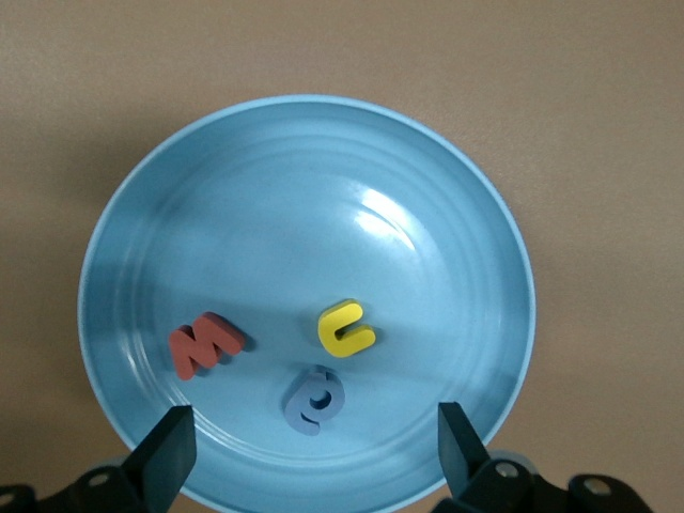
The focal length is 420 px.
width across the red letter at x=205, y=344 ... 2.3 centimeters
the blue plate at x=449, y=224 distance from lens ... 18.9 centimeters
Distance (the red letter at x=205, y=344, the yellow letter at x=329, y=332) ... 5.8 centimeters
Distance (the blue plate at x=449, y=224, the grey-blue letter at x=312, y=399) ... 10.7 centimeters
the yellow letter at x=329, y=332 depth ... 19.3 centimeters
the red letter at x=205, y=344 longest visible dimension ... 3.2 centimeters
